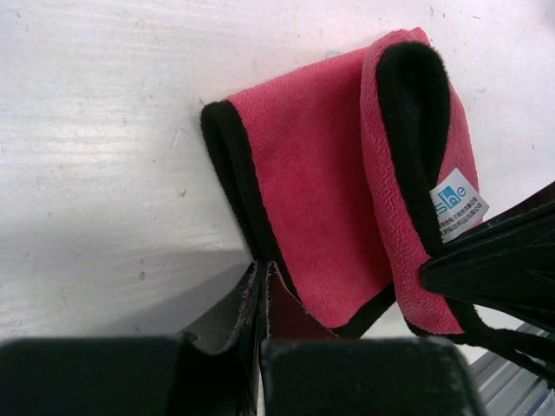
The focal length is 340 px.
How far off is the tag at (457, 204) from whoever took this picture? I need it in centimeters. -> I'd estimate 12.4 cm.
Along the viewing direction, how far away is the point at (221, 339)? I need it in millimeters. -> I'd say 70 mm.
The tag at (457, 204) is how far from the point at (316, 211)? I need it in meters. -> 0.060 m
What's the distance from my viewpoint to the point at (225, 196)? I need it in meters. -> I'd say 0.149 m.
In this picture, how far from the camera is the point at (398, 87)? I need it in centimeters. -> Maybe 10.8 cm.
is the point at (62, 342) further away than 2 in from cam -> No
